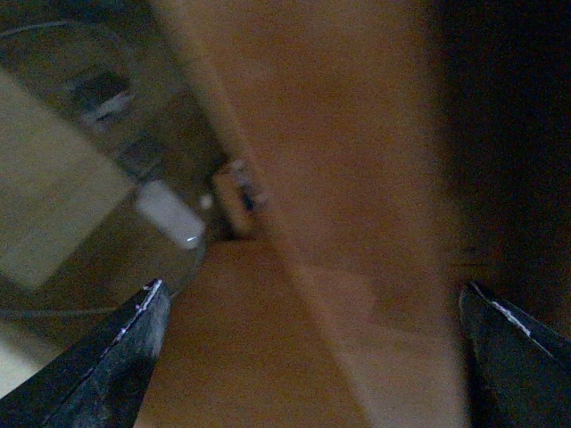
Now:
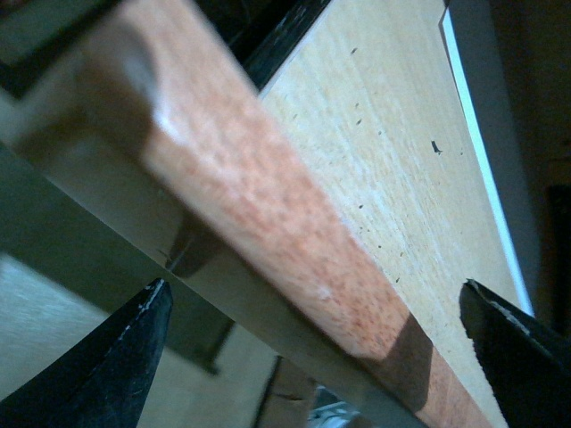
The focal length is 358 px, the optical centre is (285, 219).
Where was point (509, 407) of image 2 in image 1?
on the gripper
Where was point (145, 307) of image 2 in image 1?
on the gripper
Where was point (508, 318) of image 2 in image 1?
on the gripper
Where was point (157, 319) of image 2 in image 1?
on the gripper
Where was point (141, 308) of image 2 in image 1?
on the gripper
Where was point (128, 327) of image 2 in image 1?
on the gripper
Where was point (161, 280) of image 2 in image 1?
on the gripper
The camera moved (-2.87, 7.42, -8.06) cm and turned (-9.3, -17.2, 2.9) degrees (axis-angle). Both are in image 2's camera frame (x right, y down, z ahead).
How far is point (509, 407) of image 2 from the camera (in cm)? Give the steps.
In image 1: it moves with the camera, so can't triangulate
Estimated depth ~ 8.3 cm
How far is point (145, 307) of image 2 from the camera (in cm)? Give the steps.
In image 1: it moves with the camera, so can't triangulate
Estimated depth ~ 8.6 cm
